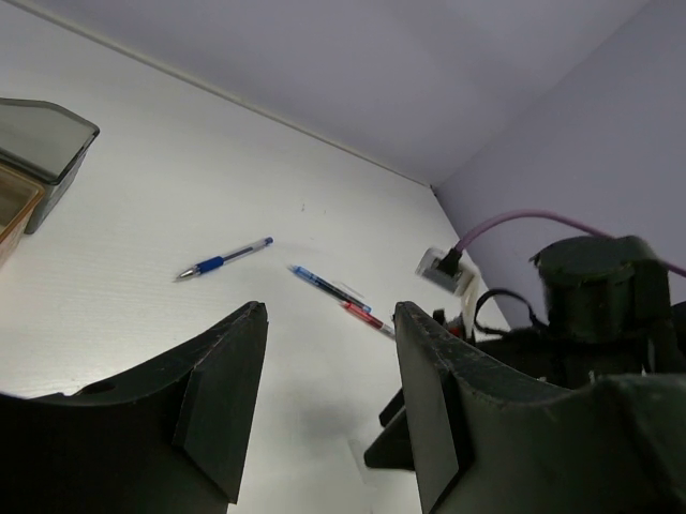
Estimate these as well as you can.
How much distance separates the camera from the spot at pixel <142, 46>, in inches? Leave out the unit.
21.3

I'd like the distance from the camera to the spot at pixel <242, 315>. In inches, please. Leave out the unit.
5.0

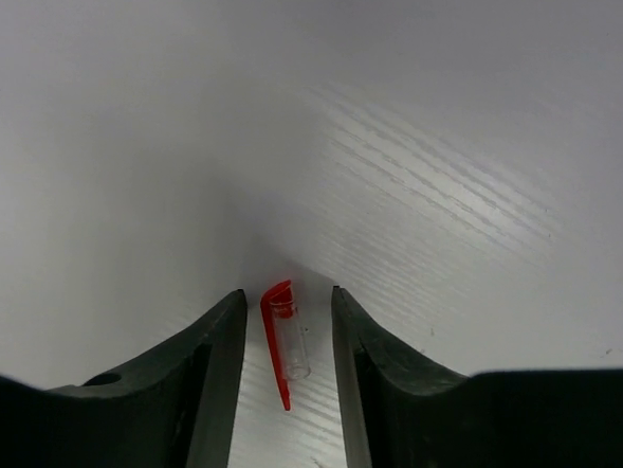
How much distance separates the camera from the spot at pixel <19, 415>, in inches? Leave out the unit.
1.4

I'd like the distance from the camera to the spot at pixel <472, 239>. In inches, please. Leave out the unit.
6.1

